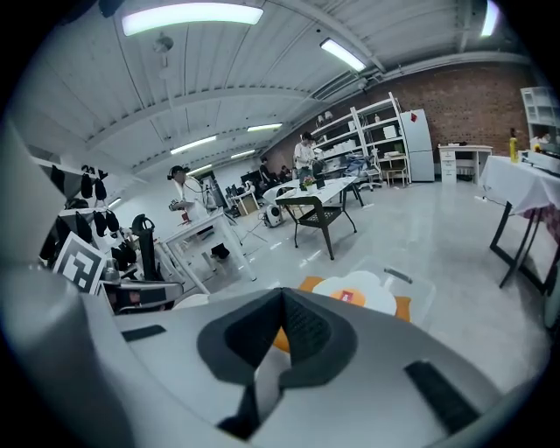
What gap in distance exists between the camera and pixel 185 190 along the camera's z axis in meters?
1.535

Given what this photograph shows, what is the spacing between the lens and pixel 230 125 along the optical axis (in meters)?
3.319

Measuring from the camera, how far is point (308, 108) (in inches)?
143.97

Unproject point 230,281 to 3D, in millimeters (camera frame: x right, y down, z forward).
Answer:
(-646, 692, 1475)

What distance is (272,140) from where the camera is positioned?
5785mm

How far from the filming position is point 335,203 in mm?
2717

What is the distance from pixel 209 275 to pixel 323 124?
15.746 ft

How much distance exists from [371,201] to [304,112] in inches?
161.50

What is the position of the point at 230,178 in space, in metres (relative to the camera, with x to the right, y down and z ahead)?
(-2.458, -2.123, 5.704)

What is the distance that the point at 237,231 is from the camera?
10.781ft

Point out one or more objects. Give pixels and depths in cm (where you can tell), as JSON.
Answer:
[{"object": "orange pillow", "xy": [312, 284]}, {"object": "flower pillow", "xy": [354, 293], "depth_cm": 40.6}]

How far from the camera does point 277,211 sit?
8.529 feet

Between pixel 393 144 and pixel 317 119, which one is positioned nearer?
pixel 393 144

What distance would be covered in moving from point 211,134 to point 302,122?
10.825 ft

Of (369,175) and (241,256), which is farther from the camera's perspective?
(369,175)

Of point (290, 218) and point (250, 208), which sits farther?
point (250, 208)

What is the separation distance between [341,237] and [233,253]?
1754 millimetres

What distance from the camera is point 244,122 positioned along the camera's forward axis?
3.456 meters
